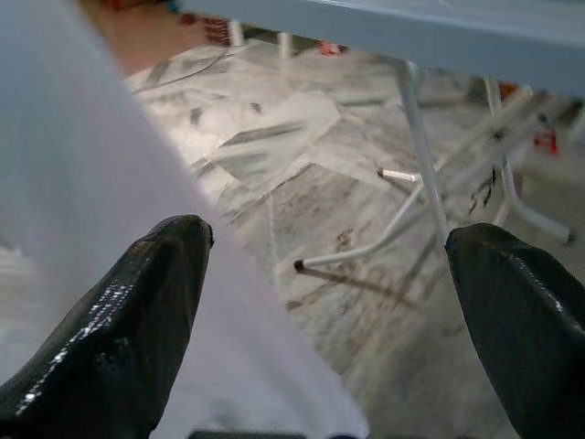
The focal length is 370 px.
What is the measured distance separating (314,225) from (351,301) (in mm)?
275

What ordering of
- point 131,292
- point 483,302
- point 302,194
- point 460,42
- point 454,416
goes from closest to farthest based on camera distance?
point 131,292 < point 483,302 < point 460,42 < point 454,416 < point 302,194

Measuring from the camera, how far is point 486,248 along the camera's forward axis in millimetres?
82

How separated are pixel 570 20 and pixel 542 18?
0.071ft

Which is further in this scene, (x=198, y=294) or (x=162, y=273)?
(x=198, y=294)

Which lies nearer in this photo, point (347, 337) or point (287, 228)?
point (347, 337)

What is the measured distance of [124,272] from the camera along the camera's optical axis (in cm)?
6.8

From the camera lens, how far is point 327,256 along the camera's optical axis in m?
0.97

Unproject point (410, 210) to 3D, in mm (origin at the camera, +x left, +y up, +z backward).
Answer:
(-357, 21, -1116)

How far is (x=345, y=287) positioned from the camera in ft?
3.14

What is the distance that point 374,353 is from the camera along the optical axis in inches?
33.18

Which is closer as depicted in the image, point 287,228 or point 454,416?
point 454,416

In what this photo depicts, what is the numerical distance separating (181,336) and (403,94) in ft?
2.02

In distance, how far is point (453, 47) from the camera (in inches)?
13.39

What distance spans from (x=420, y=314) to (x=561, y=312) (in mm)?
902

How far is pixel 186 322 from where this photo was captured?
3.27 inches

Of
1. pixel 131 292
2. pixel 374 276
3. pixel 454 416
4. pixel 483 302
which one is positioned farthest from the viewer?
pixel 374 276

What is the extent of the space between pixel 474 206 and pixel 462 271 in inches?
45.32

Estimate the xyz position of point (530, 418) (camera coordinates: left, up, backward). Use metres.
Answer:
(-0.045, -0.037, -0.069)

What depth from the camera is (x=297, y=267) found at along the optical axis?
1008 mm

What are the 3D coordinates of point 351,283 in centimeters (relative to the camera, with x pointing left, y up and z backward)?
(-15.4, -17.2, -96.6)

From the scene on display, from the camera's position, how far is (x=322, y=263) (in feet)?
3.21
